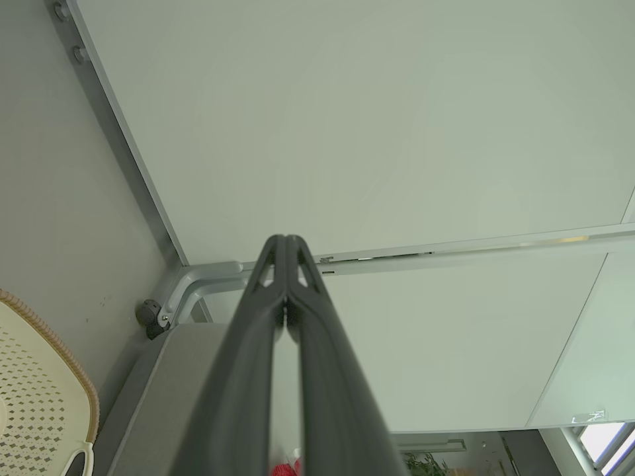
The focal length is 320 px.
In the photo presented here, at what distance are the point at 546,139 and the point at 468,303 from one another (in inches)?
20.14

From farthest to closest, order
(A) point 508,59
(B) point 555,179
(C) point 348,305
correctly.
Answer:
(C) point 348,305
(B) point 555,179
(A) point 508,59

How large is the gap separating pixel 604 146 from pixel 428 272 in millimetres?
499

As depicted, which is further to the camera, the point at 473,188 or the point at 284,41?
the point at 473,188

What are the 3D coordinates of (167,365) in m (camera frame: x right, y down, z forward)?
(-0.343, 0.294, 0.689)

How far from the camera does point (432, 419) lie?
4.725 feet

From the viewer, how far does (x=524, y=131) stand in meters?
0.785

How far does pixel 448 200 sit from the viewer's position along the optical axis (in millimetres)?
873

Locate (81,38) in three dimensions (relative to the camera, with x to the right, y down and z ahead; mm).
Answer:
(-495, -426, 621)

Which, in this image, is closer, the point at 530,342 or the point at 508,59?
the point at 508,59

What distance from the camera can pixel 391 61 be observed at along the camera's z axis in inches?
27.26

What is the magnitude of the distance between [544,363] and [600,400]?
33.5 cm

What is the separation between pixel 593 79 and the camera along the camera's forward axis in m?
0.729

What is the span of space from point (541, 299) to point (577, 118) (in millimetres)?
546

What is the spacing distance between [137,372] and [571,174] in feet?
3.798

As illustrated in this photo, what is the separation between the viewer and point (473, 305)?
1066mm

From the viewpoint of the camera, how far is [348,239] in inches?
36.43

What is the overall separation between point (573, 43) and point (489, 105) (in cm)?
18.2

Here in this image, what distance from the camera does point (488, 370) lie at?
4.107ft

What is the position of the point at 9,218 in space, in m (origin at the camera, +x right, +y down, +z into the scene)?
(-0.537, -0.037, 0.490)

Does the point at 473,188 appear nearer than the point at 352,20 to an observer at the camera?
No

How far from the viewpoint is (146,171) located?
780mm

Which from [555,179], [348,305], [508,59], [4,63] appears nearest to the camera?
[4,63]
